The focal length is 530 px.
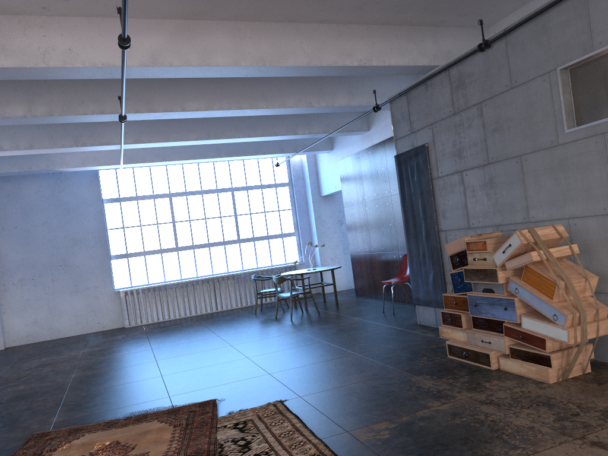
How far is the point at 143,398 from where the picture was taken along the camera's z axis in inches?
223

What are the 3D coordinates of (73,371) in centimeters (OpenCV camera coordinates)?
(-366, 192, 761)

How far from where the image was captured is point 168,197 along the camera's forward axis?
1273cm

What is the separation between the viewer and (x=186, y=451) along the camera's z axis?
3873mm

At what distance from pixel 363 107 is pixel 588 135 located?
14.5 ft

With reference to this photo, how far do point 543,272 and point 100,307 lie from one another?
10.3 metres

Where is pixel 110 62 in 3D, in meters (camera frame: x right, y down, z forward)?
(-2.20, -1.81, 5.35)

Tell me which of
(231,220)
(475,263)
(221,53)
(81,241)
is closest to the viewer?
(475,263)

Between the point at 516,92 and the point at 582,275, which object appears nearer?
the point at 582,275

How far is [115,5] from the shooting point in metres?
5.11

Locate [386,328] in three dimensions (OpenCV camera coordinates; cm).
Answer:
(89, 131, 779)

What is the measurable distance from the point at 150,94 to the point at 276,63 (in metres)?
2.23

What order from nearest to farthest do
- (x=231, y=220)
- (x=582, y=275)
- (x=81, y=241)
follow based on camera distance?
1. (x=582, y=275)
2. (x=81, y=241)
3. (x=231, y=220)

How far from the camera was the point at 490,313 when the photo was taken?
5.03 meters

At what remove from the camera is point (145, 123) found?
910cm

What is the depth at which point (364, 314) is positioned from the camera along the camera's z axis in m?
9.26

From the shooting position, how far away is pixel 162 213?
499 inches

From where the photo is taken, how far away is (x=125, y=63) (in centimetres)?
472

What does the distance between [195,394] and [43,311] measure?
7734 millimetres

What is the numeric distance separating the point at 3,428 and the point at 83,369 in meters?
2.57

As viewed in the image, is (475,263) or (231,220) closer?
(475,263)

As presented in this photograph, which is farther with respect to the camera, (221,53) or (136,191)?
(136,191)

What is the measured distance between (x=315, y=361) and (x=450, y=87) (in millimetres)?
3677
